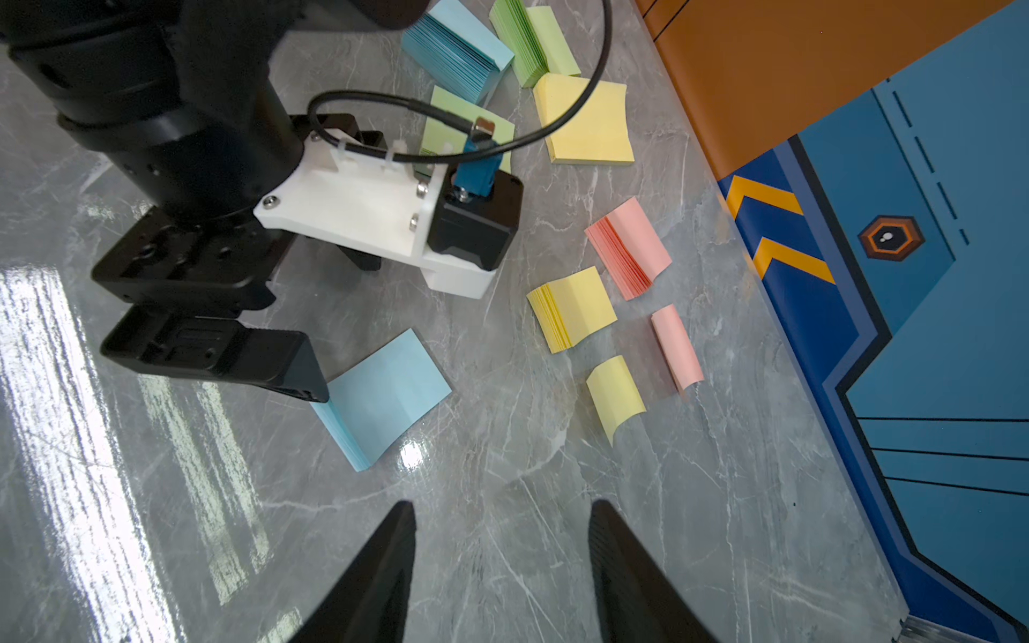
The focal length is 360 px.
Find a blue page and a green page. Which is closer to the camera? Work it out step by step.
Blue page: at (391, 389), depth ≈ 24.3 cm
Green page: at (563, 63), depth ≈ 37.2 cm
Compare the depths: 24.3 < 37.2
Closer to the camera: blue page
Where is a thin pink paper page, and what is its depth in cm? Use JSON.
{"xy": [666, 320], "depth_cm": 35.9}
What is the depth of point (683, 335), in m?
0.36
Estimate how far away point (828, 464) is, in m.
0.43
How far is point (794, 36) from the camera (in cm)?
37.9
